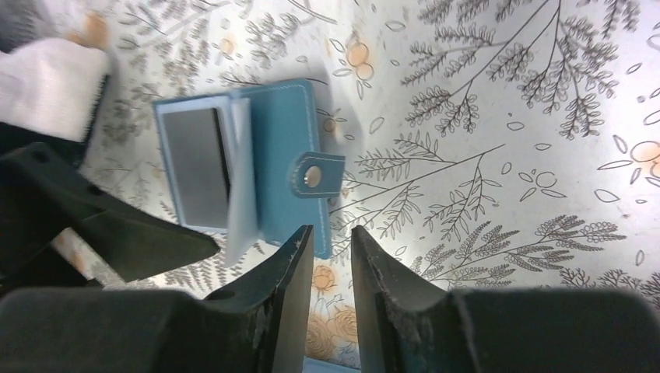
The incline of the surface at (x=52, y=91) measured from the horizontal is 53°.
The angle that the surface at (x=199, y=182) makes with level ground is 2°.
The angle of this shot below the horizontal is 58°.
